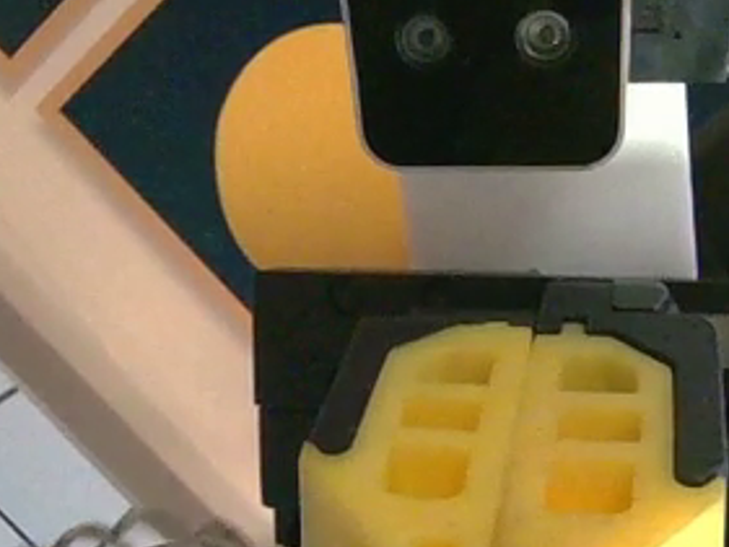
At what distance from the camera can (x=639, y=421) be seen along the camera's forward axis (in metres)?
0.122

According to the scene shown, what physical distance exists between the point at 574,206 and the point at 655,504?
0.075 meters

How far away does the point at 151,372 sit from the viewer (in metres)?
0.700

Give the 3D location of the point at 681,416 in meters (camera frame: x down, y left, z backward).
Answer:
(0.017, -0.038, -0.122)

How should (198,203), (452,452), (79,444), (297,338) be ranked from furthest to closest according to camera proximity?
1. (198,203)
2. (79,444)
3. (297,338)
4. (452,452)

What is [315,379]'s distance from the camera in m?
0.177

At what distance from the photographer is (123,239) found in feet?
2.247

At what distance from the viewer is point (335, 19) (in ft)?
2.091

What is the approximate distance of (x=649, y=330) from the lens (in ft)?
0.463

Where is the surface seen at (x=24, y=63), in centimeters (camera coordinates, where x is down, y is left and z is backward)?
(-13.1, 21.3, -67.1)

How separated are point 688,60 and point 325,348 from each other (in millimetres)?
75

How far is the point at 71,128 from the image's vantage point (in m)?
0.675

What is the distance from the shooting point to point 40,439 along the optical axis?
60.2 cm

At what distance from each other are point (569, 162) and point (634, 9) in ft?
0.082

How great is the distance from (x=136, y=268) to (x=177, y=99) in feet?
0.372

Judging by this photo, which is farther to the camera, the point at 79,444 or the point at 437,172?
the point at 79,444

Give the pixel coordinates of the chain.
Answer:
(81, 535)

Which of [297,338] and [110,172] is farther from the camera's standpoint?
[110,172]
